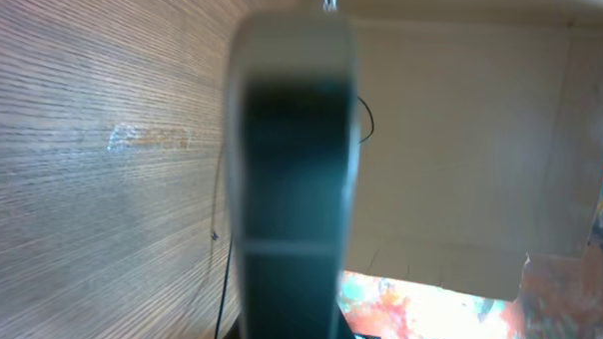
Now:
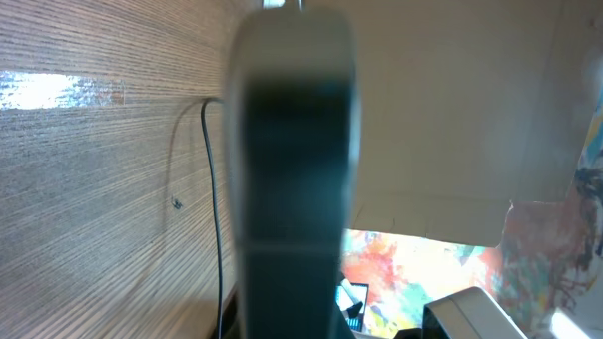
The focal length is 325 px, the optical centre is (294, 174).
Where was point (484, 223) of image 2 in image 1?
[500, 276]
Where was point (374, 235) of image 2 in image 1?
[387, 285]
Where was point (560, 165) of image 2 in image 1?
[576, 220]
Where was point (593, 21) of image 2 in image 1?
[597, 86]
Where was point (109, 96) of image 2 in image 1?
[178, 142]
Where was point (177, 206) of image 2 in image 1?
[214, 238]
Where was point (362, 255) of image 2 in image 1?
[374, 305]
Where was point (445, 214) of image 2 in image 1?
[460, 264]
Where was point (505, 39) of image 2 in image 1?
[514, 99]
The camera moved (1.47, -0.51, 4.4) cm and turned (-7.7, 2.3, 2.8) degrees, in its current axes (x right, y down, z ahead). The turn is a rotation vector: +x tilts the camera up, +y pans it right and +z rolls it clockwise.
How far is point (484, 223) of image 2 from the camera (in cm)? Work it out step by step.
Match in image 1: (500, 276)
Lens distortion: small
Without the rotation = (500, 276) rotated by (7.7, -2.3, -2.8) degrees = (480, 219)
Disparity in x = 480 − 484 = -4 px, too small to triangulate
Estimated depth ≈ 93.4 cm
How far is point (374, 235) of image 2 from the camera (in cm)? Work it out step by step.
Match in image 1: (387, 285)
Lens distortion: small
Without the rotation = (387, 285) rotated by (7.7, -2.3, -2.8) degrees = (374, 233)
Disparity in y = 233 − 235 = -2 px, too small to triangulate
Estimated depth ≈ 240.7 cm
